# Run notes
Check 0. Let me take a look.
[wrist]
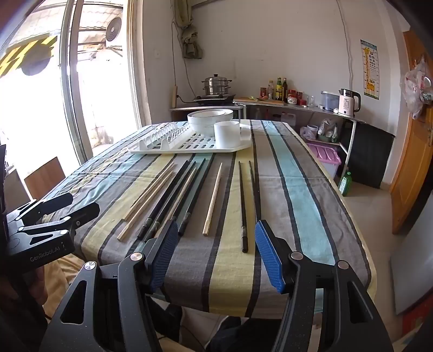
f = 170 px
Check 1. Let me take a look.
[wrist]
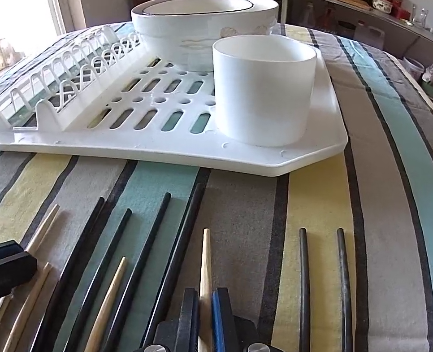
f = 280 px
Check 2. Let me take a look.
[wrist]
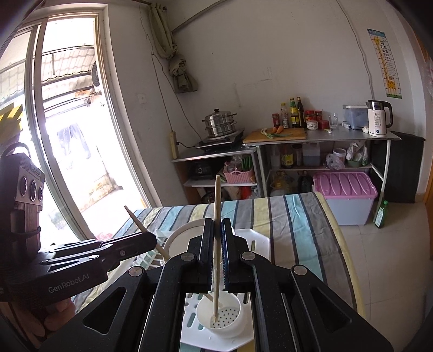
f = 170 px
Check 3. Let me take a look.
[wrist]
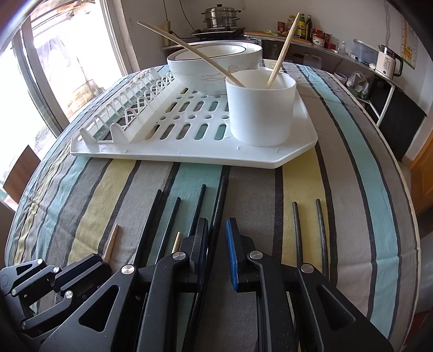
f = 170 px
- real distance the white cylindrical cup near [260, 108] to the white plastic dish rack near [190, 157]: 75 mm
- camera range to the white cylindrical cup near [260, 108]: 121 mm
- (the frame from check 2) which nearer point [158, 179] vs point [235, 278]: point [235, 278]
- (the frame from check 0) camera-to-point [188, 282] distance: 148 mm
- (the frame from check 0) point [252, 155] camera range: 396 mm
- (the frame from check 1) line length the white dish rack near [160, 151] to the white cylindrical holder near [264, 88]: 72 mm
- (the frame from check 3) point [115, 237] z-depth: 126 mm
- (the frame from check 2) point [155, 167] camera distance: 1236 mm
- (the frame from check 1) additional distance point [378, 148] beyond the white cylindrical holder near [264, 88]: 56 mm
